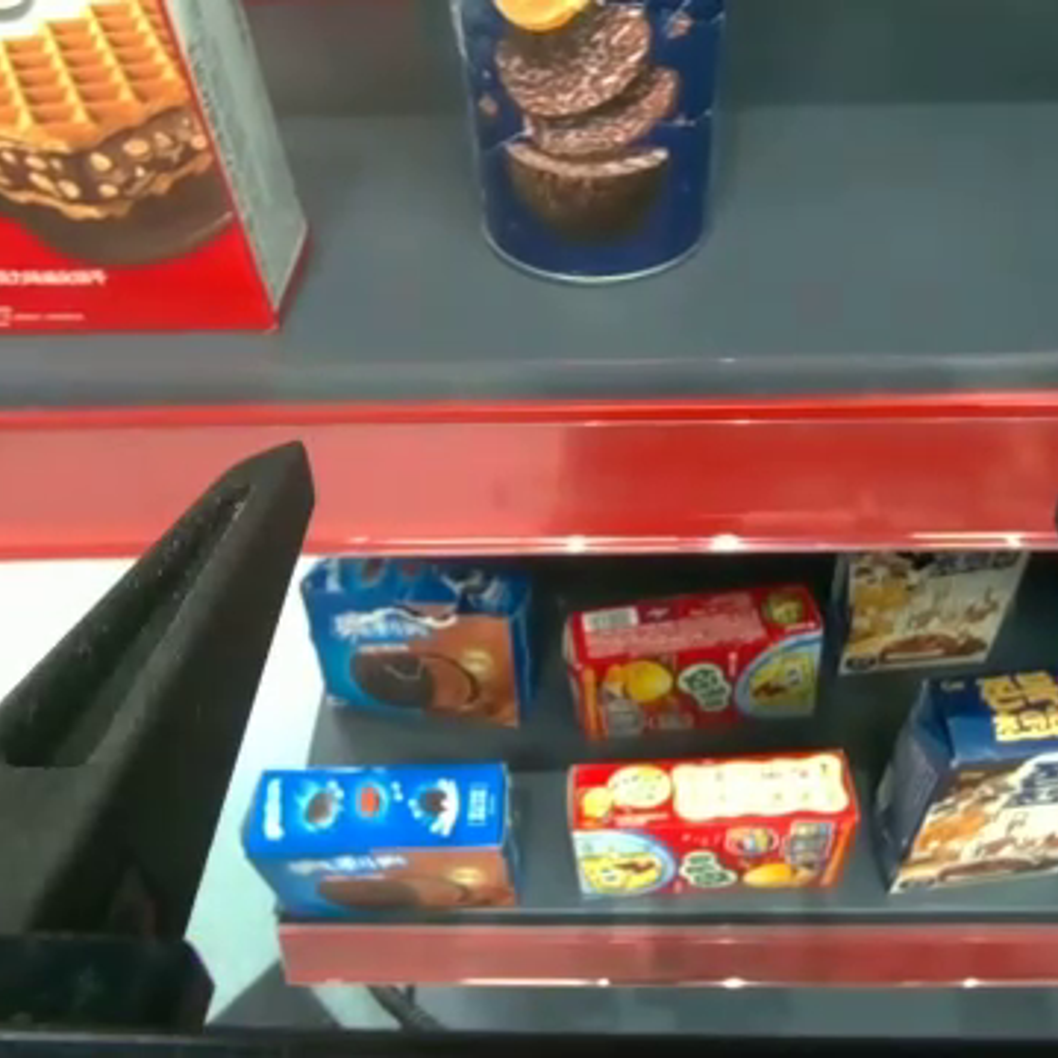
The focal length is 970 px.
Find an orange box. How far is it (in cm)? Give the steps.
Location: (742, 821)
Endpoints: (574, 832), (856, 817)
Size in the image = sqrt((856 - 574)**2 + (832 - 817)**2) = 282 px
True size ~ 15.4 cm
Distance from the camera = focal length * true size / size in the image = 970 * 15.4 / 282 = 53.0 cm
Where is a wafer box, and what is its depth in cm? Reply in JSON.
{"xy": [36, 136], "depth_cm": 22.6}
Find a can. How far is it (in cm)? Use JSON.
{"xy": [592, 72], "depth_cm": 23.8}
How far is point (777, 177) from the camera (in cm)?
30.9
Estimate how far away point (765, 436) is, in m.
0.25
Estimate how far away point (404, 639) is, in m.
0.63
